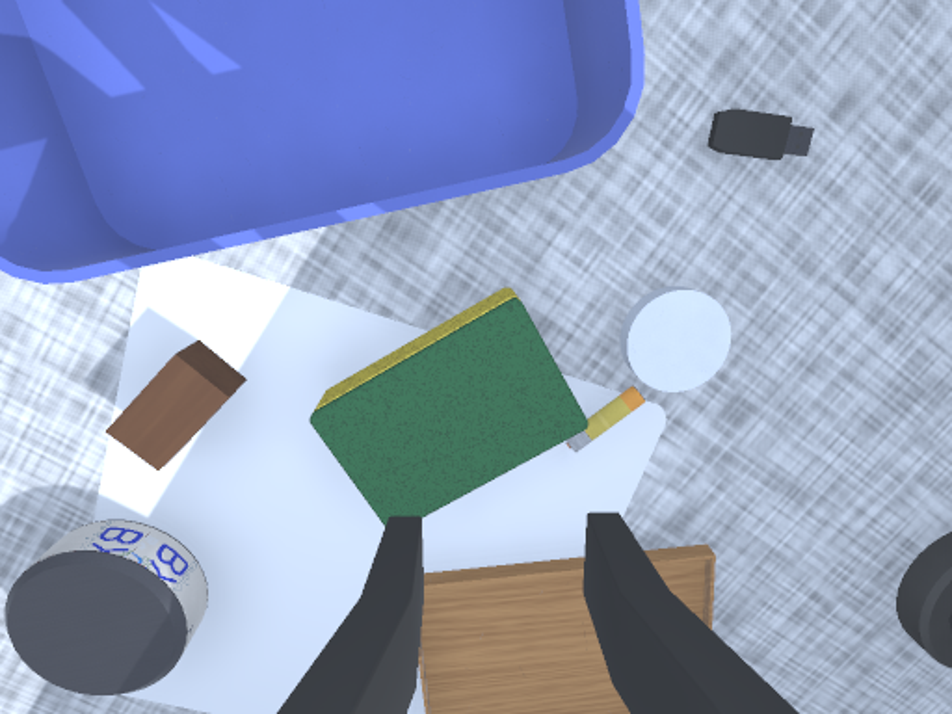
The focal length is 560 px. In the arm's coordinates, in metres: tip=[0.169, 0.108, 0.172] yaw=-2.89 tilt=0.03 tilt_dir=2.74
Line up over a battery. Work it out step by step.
Battery: at (607, 417)
Spot straight below the gripper: (476, 391)
Offset right in the image ≈ 0.067 m
Offset up in the image ≈ -0.024 m
Image right, in the arm's axes = (cos(yaw), sin(yaw)) = (cos(-2.89), sin(-2.89)) = (-0.969, -0.249)
Image up, in the arm's axes = (-sin(yaw), cos(yaw)) = (0.249, -0.969)
Move = offset right × image right + offset up × image up = 0.067 × (-0.969, -0.249) + (-0.024) × (0.249, -0.969) = (-0.071, 0.007) m
Target = tip + move = (0.169, 0.108) + (-0.071, 0.007) = (0.098, 0.115) m
Distance to move = √((-0.071)² + 0.007²) = 0.071 m
Lined up to begin with (within 0.02 m)? 0.071 ≥ 0.02, so no
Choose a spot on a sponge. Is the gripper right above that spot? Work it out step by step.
Sponge: at (449, 409)
Spot straight below the gripper: (476, 391)
Offset right in the image ≈ -0.012 m
Offset up in the image ≈ -0.008 m
Image right, in the arm's axes = (cos(yaw), sin(yaw)) = (cos(-2.89), sin(-2.89)) = (-0.969, -0.249)
Image up, in the arm's axes = (-sin(yaw), cos(yaw)) = (0.249, -0.969)
Move = offset right × image right + offset up × image up = -0.012 × (-0.969, -0.249) + (-0.008) × (0.249, -0.969) = (0.010, 0.011) m
Target = tip + move = (0.169, 0.108) + (0.010, 0.011) = (0.179, 0.119) m
Distance to move = √(0.010² + 0.011²) = 0.015 m
Lined up (within 0.02 m)? 0.015 < 0.02, so yes
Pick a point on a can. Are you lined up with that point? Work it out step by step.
Can: at (106, 608)
Spot straight below the gripper: (476, 391)
Offset right in the image ≈ -0.178 m
Offset up in the image ≈ -0.106 m
Image right, in the arm's axes = (cos(yaw), sin(yaw)) = (cos(-2.89), sin(-2.89)) = (-0.969, -0.249)
Image up, in the arm's axes = (-sin(yaw), cos(yaw)) = (0.249, -0.969)
Move = offset right × image right + offset up × image up = -0.178 × (-0.969, -0.249) + (-0.106) × (0.249, -0.969) = (0.146, 0.147) m
Target = tip + move = (0.169, 0.108) + (0.146, 0.147) = (0.315, 0.255) m
Distance to move = √(0.146² + 0.147²) = 0.207 m
Lined up (within 0.02 m)? 0.207 ≥ 0.02, so no
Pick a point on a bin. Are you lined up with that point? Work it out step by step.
Bin: at (285, 116)
Spot straight below the gripper: (476, 391)
Offset right in the image ≈ -0.080 m
Offset up in the image ≈ 0.117 m
Image right, in the arm's axes = (cos(yaw), sin(yaw)) = (cos(-2.89), sin(-2.89)) = (-0.969, -0.249)
Image up, in the arm's axes = (-sin(yaw), cos(yaw)) = (0.249, -0.969)
Move = offset right × image right + offset up × image up = -0.080 × (-0.969, -0.249) + 0.117 × (0.249, -0.969) = (0.107, -0.093) m
Target = tip + move = (0.169, 0.108) + (0.107, -0.093) = (0.276, 0.015) m
Distance to move = √(0.107² + (-0.093)²) = 0.142 m
Lined up (within 0.02 m)? 0.142 ≥ 0.02, so no
